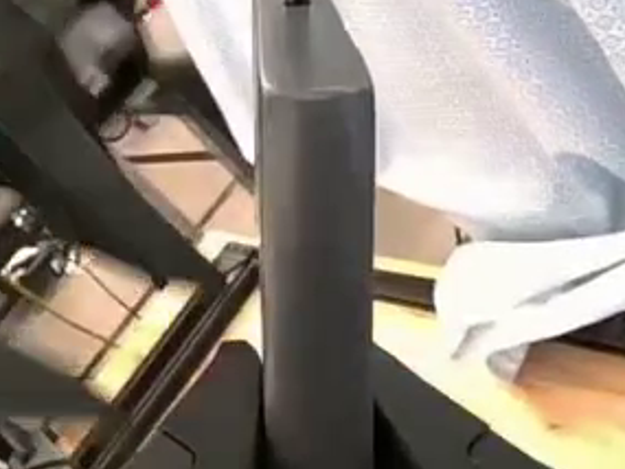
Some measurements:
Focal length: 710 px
* **larger camera distance point (308,432) or point (428,110):** Point (428,110)
* **point (533,119) depth:** 43.5 cm
* **point (235,406) distance from viewpoint:** 7.8 cm
* **camera-to-point (288,430) distance:** 7.5 cm
